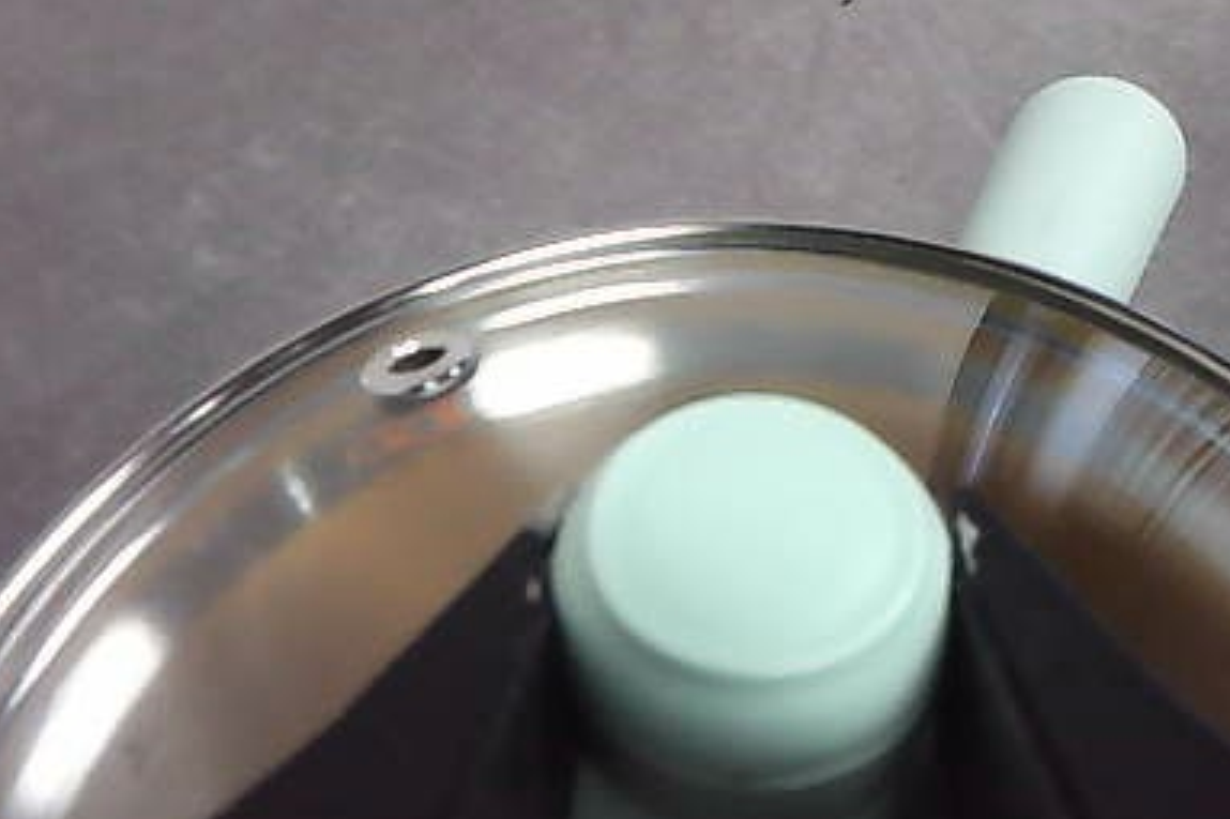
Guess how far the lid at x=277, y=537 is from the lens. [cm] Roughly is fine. about 16 centimetres
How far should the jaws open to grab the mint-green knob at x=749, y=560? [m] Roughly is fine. about 0.03 metres
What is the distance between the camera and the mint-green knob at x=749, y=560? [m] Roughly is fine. about 0.11 metres
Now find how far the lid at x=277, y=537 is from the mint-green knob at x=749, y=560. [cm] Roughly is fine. about 8 centimetres
